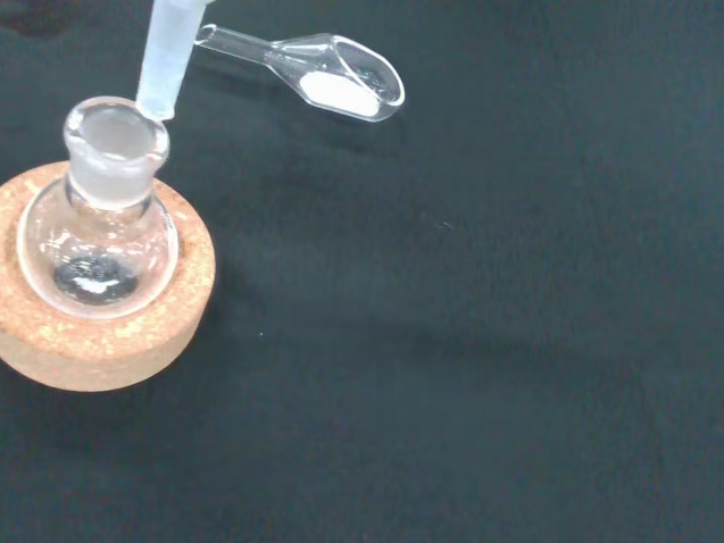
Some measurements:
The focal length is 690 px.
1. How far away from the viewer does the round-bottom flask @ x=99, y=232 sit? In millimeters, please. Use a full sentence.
Seen from the camera, the round-bottom flask @ x=99, y=232 lies at a depth of 215 millimeters.
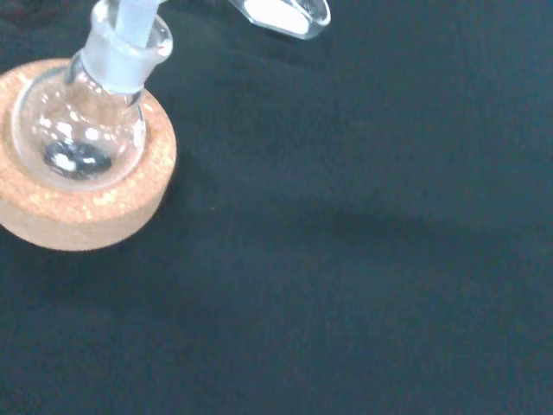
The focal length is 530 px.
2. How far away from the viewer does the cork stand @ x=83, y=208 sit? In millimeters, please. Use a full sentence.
Seen from the camera, the cork stand @ x=83, y=208 lies at a depth of 199 millimeters.
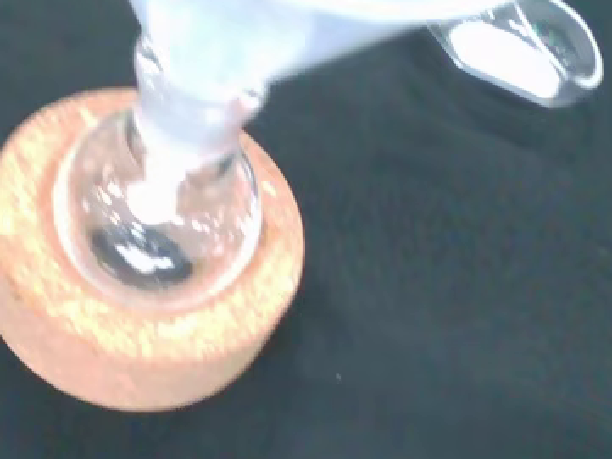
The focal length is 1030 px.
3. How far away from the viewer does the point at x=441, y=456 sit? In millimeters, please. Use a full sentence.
Seen from the camera, the point at x=441, y=456 lies at a depth of 286 millimeters.
